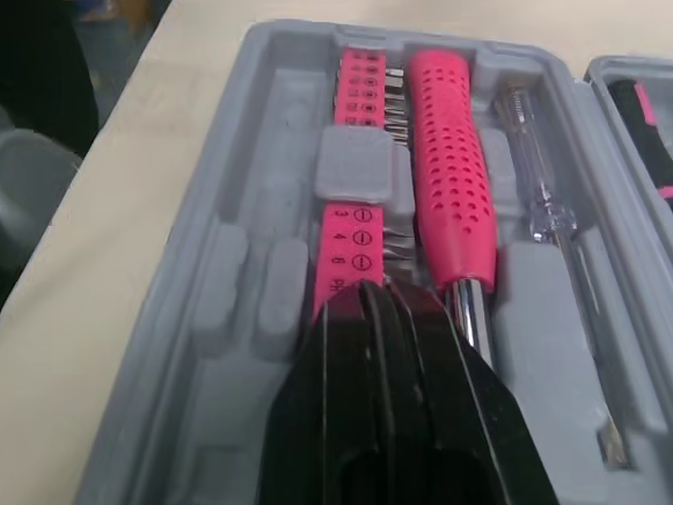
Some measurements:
Question: Estimate the distance between the camera and the spot at (478, 202). Report lengths in meters. Answer in JSON.
Answer: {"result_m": 0.123}

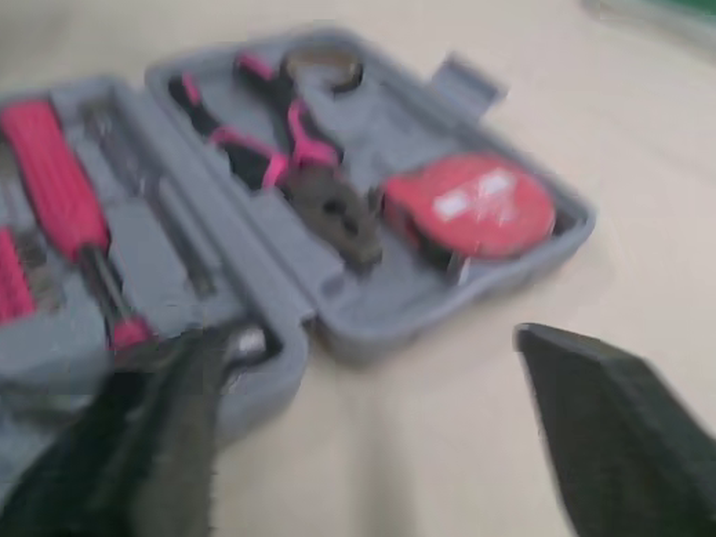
Question: Estimate the distance between the camera and the spot at (199, 177). Report lengths in meters. Answer in JSON.
Answer: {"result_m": 0.213}

